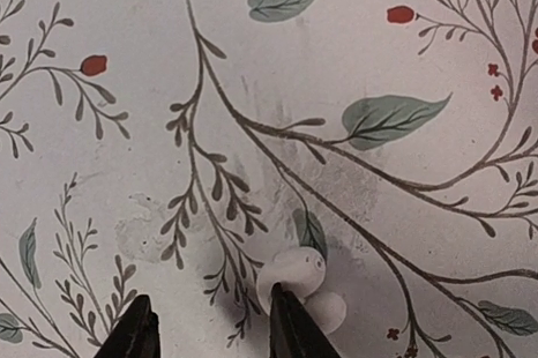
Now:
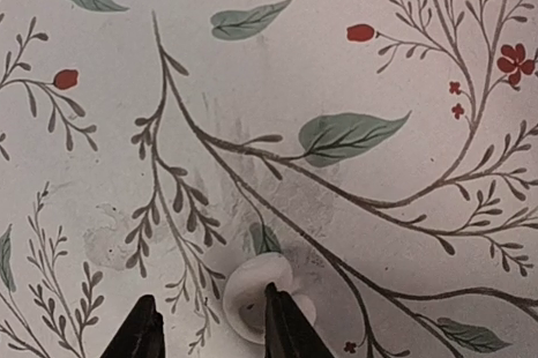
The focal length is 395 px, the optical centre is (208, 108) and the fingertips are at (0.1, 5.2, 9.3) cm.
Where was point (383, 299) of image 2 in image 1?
[426, 283]
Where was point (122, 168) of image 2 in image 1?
[157, 155]
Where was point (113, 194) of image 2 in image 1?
[147, 183]
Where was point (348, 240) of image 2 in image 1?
[391, 224]
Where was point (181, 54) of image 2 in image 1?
[218, 37]
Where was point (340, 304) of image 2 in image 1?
[383, 290]
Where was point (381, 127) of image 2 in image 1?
[423, 109]
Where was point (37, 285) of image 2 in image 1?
[64, 281]
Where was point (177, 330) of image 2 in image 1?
[215, 323]
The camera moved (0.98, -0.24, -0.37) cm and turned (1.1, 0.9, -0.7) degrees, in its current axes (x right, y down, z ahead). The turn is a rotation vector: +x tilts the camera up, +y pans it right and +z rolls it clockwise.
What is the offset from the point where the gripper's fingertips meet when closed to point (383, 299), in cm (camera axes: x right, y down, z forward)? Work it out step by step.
Match in image 1: (426, 283)
Lens distortion: too large to triangulate
Estimated depth ≈ 9.7 cm
Right of the camera ≈ 5.0 cm
Down from the camera ≈ 5.5 cm
Offset = (right, down, depth) - fingertips = (5.0, 5.5, 9.7) - (0.1, 5.2, 9.3) = (4.9, 0.3, 0.4) cm
If I closed now, would that point be between the fingertips? maybe
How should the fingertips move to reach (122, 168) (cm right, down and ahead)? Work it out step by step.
Match in image 1: (157, 155)
Lens distortion: small
Without the rotation = (157, 155) rotated by (-1.1, -0.9, 0.7) degrees = (150, 162)
Disparity in x = 150 - 122 = 28 px
Pixels from centre = 150 - 208 = -58 px
Depth = (focal length · move right - pixels from centre · move ahead) / disparity = (395 · 0.98 - (-58) · (-0.37)) / 28 = (387.1 - 21.46) / 28 = 365.64 / 28 = 13.1 cm
Right of the camera = (x - centre x) · depth / focal length = (122 - 208) · 13.1 / 395 = -2.9 cm
Down from the camera = (y - centre y) · depth / focal length = (168 - 108) · 13.1 / 395 = 2.0 cm
Offset = (right, down, depth) - fingertips = (-2.9, 2.0, 13.1) - (0.1, 5.2, 9.3) = (-3.0, -3.2, 3.8) cm
If I closed now, would that point be between the fingertips? no
